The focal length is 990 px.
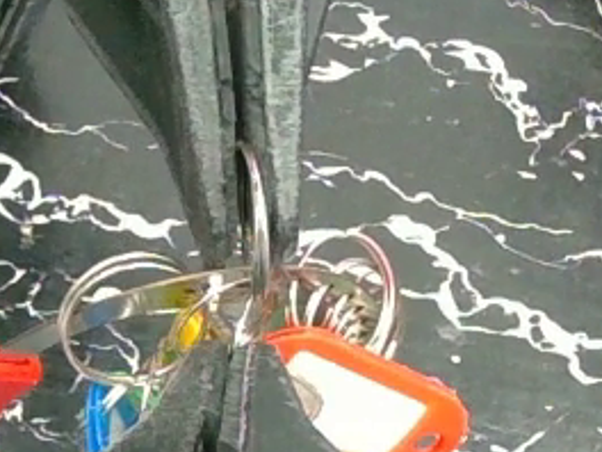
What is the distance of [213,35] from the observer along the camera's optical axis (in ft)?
0.462

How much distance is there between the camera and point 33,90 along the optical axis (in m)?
0.415

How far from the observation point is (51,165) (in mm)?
397

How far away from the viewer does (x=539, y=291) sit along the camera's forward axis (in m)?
0.401

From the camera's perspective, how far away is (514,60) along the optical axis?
46.7cm

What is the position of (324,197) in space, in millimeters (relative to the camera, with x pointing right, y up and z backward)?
(10, 12, -409)

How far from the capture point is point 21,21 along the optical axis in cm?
43.3

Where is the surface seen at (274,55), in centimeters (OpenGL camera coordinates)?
(-0.4, 2.4, -14.0)

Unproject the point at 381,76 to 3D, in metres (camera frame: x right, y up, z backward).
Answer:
(0.036, 0.067, -0.450)

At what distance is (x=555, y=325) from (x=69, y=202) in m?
0.199

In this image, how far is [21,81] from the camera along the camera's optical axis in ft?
1.367

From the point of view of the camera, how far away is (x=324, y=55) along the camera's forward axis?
17.78 inches

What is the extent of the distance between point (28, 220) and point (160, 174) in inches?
2.21

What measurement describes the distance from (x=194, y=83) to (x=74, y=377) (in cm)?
23.3

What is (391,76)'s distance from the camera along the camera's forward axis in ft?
1.480
